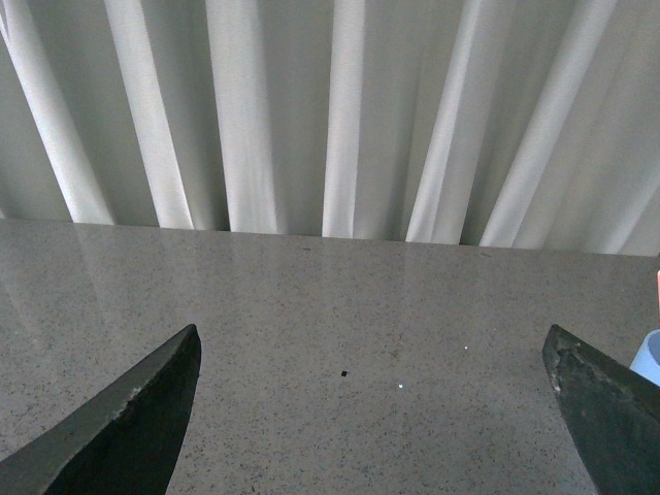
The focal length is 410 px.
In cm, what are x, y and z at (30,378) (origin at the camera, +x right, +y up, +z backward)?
(-30.6, -12.8, -41.6)

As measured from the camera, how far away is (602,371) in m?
0.08

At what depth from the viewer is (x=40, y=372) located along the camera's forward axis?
1.387 ft

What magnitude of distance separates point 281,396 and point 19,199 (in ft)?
2.09

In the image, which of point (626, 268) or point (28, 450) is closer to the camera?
point (28, 450)

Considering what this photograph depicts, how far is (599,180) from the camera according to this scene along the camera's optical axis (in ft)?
2.01

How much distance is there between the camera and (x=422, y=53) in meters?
0.54

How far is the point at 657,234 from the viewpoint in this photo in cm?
63.0

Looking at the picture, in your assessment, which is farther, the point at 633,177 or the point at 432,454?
the point at 633,177

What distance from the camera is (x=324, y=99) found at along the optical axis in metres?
0.58

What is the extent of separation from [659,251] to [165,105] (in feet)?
2.56

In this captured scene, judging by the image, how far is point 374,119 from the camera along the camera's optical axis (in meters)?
0.57

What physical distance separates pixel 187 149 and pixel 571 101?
528 mm

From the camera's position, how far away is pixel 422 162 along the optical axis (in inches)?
24.20

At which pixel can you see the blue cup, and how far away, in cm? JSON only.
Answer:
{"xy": [650, 357], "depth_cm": 31.6}

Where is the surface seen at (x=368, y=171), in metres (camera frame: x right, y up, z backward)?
(0.058, 0.122, -0.614)

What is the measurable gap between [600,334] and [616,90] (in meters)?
0.32

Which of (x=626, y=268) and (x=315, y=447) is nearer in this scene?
(x=315, y=447)
